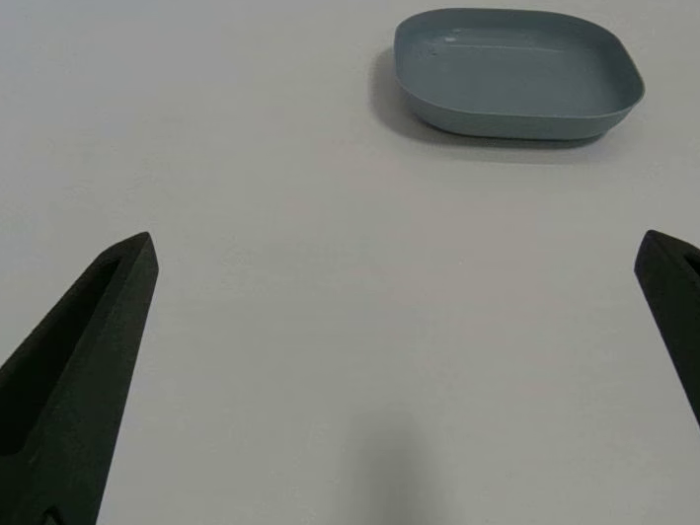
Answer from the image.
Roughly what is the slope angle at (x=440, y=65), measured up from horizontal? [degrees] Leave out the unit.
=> 5
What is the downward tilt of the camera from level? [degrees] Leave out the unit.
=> 42
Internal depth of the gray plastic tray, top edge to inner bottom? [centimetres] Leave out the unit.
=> 1.8
